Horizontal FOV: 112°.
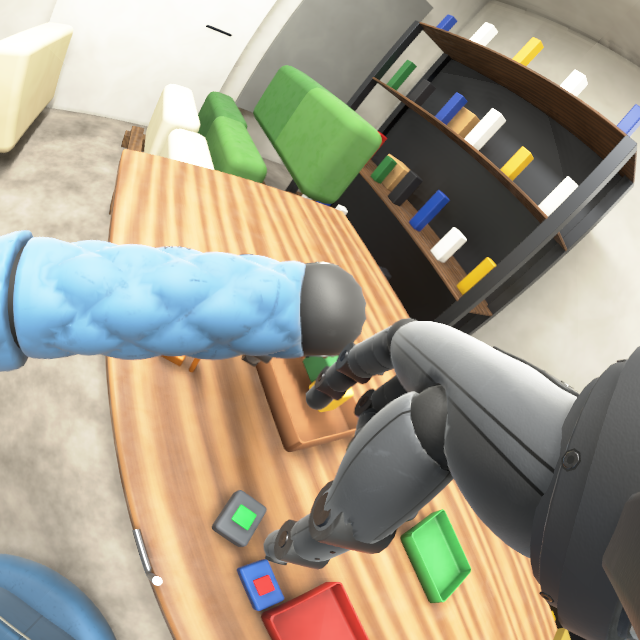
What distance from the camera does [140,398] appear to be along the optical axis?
373 mm

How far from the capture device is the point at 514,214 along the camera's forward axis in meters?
1.73

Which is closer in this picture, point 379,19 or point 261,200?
point 261,200

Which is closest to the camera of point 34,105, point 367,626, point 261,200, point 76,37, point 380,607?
point 367,626

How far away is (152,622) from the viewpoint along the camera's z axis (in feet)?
1.98

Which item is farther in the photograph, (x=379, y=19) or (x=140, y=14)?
(x=379, y=19)

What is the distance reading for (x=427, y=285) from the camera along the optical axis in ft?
7.28

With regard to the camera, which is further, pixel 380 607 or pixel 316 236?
pixel 316 236

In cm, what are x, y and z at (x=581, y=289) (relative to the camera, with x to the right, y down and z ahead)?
(189.9, -22.1, 185.4)

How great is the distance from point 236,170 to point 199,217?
2.789ft

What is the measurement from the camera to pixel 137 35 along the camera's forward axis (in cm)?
159.9

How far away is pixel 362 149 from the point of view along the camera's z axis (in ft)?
4.17

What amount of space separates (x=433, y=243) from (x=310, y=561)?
2.05m

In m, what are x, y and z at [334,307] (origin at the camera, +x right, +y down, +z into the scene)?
(0.009, -0.008, 0.214)

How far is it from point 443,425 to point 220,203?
2.623ft

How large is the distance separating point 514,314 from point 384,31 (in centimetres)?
288.1

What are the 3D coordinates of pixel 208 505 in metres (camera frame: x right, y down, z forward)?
(-0.135, 0.225, 0.339)

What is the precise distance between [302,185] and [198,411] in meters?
1.22

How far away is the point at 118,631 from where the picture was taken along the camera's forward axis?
1.714 feet

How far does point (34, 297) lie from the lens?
0.386 ft

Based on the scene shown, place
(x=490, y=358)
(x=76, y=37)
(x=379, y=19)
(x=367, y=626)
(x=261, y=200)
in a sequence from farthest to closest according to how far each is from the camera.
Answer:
(x=379, y=19) > (x=76, y=37) > (x=261, y=200) > (x=367, y=626) > (x=490, y=358)

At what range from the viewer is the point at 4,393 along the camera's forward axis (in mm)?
742

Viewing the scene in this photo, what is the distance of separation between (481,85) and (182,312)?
272.4cm
